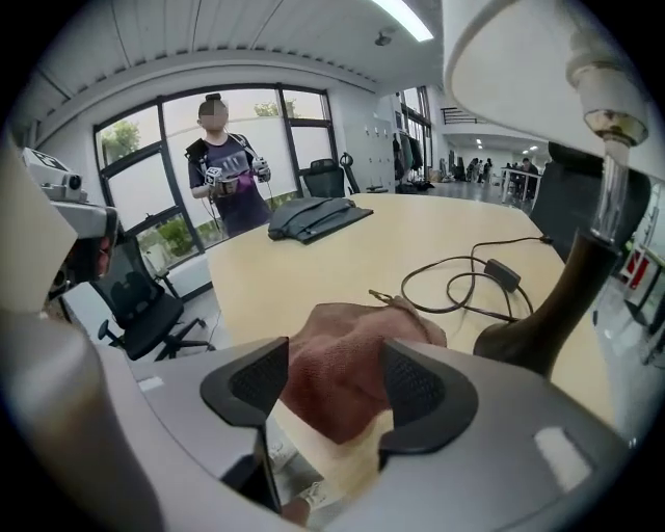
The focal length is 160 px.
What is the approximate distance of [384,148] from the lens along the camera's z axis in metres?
2.442

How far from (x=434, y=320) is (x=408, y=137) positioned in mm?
4437

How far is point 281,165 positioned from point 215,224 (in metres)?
1.341

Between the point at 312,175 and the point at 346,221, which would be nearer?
the point at 346,221

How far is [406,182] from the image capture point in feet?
11.707

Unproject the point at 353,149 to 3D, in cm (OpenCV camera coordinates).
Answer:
(34.0, -192.7, 232.5)

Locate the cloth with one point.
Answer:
[348, 360]

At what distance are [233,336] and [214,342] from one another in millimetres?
1375

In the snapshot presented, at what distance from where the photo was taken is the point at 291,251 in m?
0.384

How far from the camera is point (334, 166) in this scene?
181.6 cm

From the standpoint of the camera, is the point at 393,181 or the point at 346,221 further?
the point at 393,181

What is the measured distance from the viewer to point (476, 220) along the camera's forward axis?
0.398 meters

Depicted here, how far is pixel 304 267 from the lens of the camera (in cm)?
31.2

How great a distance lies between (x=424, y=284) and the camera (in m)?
0.218

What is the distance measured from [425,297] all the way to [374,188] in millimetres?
2344

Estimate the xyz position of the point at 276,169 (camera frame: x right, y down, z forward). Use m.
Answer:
(-0.893, -1.453, 2.182)

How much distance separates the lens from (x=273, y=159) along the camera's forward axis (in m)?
2.092

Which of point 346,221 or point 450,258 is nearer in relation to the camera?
point 450,258
